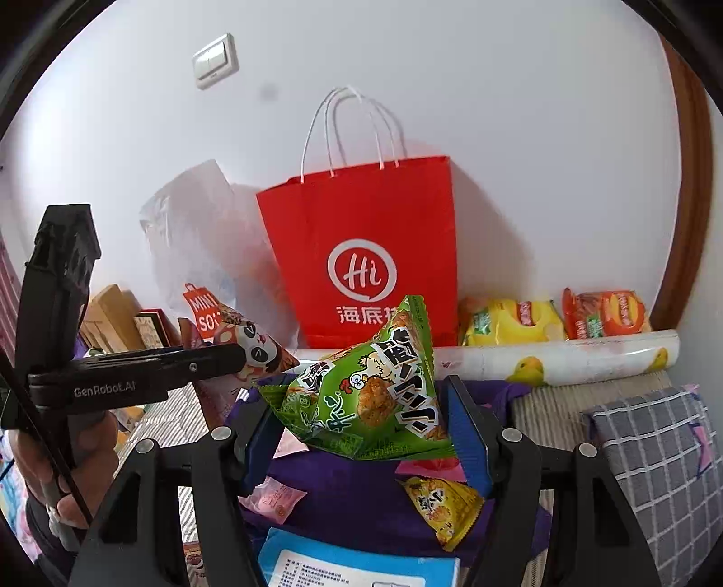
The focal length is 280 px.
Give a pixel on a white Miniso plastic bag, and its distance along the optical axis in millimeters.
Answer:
(204, 253), 323 millimeters

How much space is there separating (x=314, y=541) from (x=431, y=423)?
0.172 metres

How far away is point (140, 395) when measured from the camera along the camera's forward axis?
88 mm

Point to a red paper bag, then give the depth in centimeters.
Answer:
[371, 253], 31.1 centimeters

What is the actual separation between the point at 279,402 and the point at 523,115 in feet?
1.351

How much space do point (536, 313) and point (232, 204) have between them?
47.1 centimetres

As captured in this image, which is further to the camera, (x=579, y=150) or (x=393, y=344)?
(x=579, y=150)

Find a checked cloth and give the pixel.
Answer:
(655, 460)

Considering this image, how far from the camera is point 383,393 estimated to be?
3.47 inches

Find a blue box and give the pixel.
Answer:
(357, 565)

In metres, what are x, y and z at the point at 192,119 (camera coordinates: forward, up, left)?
(0.336, 0.333, 0.309)

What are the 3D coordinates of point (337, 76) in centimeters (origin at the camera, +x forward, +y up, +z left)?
(28.0, 31.3, 4.0)

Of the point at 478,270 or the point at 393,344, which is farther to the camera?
the point at 478,270

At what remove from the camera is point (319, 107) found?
31.0cm

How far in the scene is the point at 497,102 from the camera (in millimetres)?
260

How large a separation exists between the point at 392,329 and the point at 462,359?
24.0cm

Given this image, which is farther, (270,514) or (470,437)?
(270,514)

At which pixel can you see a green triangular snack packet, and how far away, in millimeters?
(366, 397), 86 millimeters

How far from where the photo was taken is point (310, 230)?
31.1 centimetres

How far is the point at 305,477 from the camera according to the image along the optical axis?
0.865 ft

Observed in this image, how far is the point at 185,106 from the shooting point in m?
0.320

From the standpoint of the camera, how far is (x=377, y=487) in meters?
0.246
